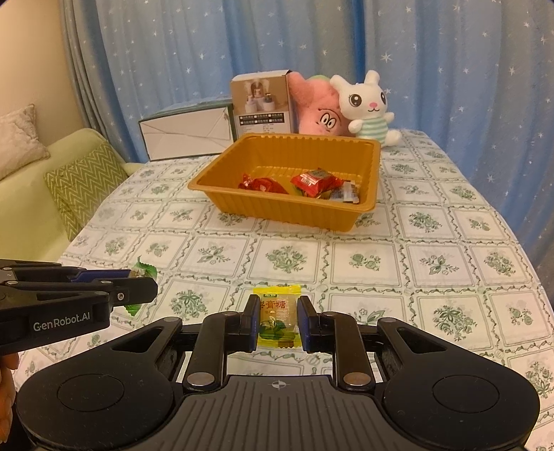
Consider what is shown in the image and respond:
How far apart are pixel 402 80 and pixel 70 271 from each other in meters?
0.802

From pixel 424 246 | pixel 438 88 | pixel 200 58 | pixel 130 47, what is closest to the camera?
pixel 424 246

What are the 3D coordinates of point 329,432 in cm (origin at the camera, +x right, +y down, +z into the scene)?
(1.0, 3.9, 3.8)

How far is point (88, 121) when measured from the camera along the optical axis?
4.094 feet

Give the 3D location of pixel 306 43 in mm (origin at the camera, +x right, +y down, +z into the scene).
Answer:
(90, -563, 680)

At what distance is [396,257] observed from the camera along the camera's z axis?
0.309 m

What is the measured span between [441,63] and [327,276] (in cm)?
72.6

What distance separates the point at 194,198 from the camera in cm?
47.8

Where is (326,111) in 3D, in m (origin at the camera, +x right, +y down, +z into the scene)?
(0.111, -0.258, 0.560)

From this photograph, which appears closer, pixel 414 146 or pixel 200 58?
pixel 414 146

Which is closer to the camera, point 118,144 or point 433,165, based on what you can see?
point 433,165

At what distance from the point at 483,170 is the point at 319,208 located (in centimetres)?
72.1

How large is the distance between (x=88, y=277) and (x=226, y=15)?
963 millimetres

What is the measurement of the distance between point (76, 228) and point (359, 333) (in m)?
1.357

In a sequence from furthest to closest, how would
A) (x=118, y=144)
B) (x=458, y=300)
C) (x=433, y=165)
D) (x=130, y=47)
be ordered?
1. (x=118, y=144)
2. (x=130, y=47)
3. (x=433, y=165)
4. (x=458, y=300)

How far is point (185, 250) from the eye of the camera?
1.206 feet

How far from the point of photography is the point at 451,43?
19.86 inches

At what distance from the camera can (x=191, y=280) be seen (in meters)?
0.320

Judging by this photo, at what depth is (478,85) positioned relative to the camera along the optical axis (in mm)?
530

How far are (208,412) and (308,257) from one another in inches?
11.40

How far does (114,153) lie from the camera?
1161 mm

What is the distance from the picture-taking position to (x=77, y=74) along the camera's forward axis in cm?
100.7

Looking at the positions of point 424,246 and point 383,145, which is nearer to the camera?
point 424,246
